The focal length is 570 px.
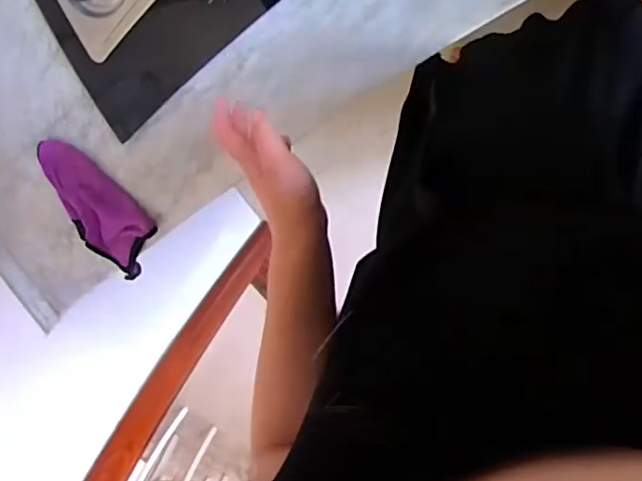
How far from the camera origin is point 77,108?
0.853 metres

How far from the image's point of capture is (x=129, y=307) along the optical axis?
206.9 centimetres

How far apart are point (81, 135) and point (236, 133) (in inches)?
19.98

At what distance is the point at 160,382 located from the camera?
4.779 feet

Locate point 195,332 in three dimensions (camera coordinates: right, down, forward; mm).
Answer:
(-353, 251, 1523)

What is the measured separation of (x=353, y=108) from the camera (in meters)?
1.469

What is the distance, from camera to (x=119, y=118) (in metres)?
2.047

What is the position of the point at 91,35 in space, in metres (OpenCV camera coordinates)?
(-0.356, -0.271, 0.753)

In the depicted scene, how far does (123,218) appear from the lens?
2.962 feet

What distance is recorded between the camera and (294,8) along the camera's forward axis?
2.027 feet

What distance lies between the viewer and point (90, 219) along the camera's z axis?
938 millimetres

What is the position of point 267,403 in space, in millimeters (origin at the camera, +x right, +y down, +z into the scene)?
(-53, 140, 483)

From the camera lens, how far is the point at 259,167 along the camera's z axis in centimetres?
48.0
